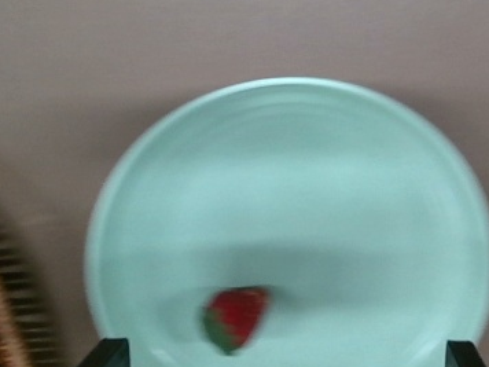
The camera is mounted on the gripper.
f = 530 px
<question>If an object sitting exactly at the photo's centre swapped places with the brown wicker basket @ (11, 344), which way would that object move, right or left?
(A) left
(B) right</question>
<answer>A</answer>
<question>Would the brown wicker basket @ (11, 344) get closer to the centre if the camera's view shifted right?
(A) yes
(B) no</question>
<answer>B</answer>
